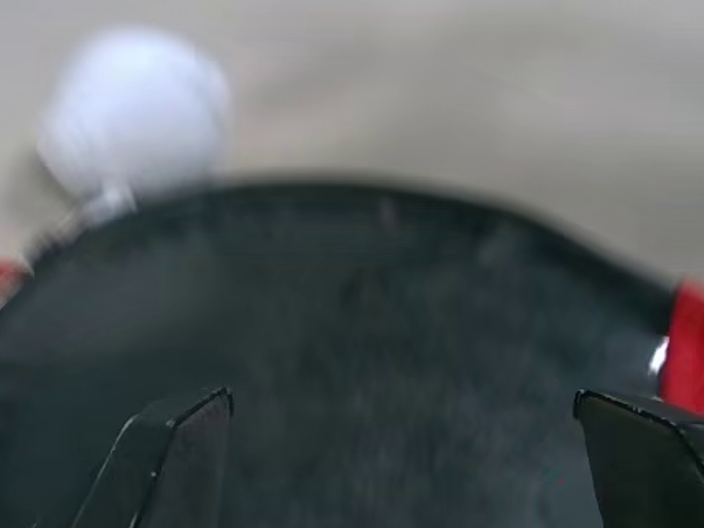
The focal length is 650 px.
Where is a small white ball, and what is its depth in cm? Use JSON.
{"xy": [106, 144], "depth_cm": 20.2}
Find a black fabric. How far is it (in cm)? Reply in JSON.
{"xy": [403, 342], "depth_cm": 17.8}
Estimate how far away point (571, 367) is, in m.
0.177
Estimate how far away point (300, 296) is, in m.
0.187
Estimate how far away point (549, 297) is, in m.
0.193
